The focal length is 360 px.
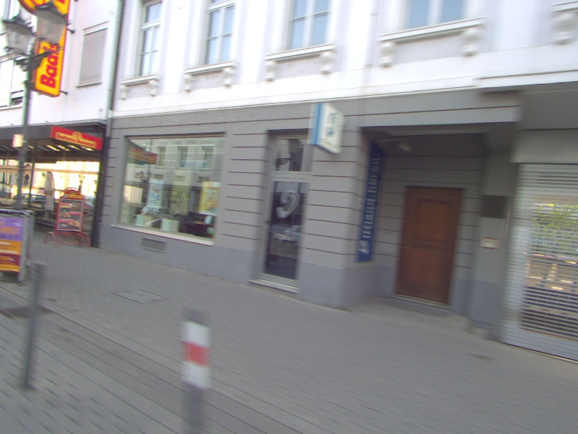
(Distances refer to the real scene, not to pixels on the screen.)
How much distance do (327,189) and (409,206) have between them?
243 centimetres

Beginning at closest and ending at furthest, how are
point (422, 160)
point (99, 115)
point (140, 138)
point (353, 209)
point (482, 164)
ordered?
point (353, 209) < point (482, 164) < point (422, 160) < point (140, 138) < point (99, 115)

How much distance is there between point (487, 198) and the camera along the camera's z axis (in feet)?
23.3

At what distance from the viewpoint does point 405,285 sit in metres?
8.10

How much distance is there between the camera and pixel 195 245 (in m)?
8.62

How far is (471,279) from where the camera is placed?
7302mm

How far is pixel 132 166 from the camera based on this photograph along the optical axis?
10786 mm

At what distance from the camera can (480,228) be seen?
23.8ft

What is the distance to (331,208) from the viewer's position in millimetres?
6852

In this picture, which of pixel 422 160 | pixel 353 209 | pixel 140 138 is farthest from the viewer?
pixel 140 138

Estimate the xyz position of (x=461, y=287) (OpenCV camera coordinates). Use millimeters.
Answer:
(3585, 1403, 7374)

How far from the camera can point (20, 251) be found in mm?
5754

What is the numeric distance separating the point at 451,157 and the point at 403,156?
3.28 feet

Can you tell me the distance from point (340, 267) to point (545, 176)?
13.7 ft

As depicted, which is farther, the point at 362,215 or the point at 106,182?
the point at 106,182

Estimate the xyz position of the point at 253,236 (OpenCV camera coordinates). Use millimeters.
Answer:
(-778, 419, 7757)

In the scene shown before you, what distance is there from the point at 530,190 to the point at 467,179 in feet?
3.74

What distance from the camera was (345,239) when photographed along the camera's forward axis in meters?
6.63

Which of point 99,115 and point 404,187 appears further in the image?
point 99,115

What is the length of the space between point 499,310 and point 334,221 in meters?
3.62

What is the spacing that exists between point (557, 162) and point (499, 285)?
7.88 feet

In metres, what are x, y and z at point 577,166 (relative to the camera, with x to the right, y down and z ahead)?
(5.20, -0.88, 6.48)

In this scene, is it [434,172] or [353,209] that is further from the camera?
[434,172]
